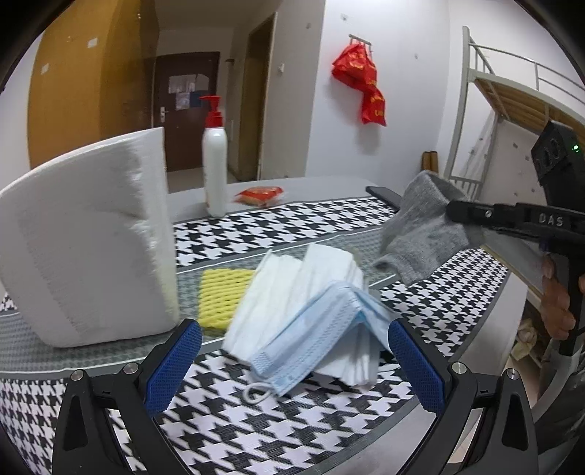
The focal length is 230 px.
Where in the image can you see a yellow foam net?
[223,296]

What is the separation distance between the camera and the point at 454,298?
24.0 cm

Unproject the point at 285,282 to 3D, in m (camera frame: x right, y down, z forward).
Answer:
(-0.008, 0.026, 0.207)

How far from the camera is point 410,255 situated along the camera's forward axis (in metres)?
0.160

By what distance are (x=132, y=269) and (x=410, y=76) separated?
2157 mm

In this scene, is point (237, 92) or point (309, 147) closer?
point (309, 147)

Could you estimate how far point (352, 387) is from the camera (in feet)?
0.494

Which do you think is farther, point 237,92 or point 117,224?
point 237,92

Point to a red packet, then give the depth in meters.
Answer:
(260, 196), 0.394 meters

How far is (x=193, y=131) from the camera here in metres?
2.972

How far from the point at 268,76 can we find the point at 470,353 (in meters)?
2.222

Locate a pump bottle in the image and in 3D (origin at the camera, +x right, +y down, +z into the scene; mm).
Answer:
(215,172), at (-119, -124, 310)

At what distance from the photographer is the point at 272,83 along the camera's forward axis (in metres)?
1.524

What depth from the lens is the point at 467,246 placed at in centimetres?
14.7

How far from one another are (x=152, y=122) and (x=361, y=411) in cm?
394.5

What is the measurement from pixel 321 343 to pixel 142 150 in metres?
0.168

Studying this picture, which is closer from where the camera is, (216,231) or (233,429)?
(233,429)

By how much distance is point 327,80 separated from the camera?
107.9 cm

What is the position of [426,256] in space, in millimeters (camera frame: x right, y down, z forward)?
(104, 2, 156)

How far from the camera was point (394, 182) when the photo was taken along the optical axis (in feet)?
6.068

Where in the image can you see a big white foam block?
(88,249)
